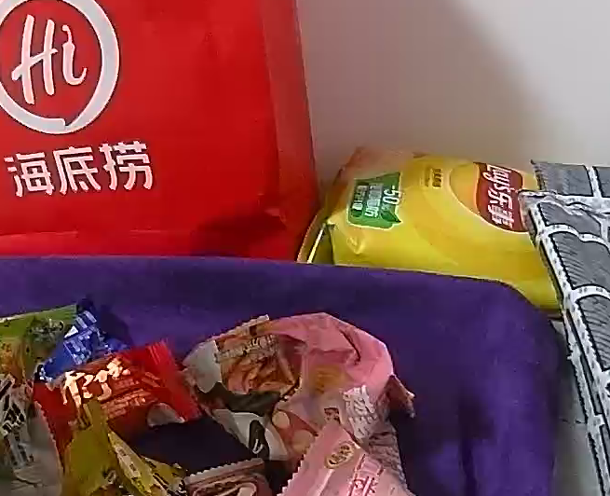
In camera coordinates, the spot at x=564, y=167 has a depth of 12.4 inches.
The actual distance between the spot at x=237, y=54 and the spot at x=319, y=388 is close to 5.8 inches.
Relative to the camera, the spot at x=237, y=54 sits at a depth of 9.6 inches.
